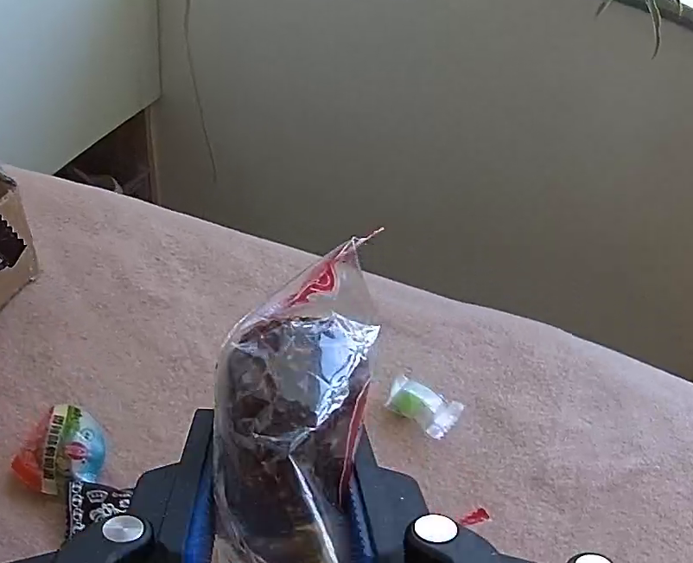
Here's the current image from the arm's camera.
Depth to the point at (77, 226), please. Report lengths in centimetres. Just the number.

31.5

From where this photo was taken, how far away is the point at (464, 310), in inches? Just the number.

12.3

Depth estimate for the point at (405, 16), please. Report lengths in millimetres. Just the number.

560

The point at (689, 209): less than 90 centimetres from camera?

Yes.

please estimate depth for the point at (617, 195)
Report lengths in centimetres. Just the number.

60.6

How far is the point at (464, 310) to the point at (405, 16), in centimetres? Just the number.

40.4

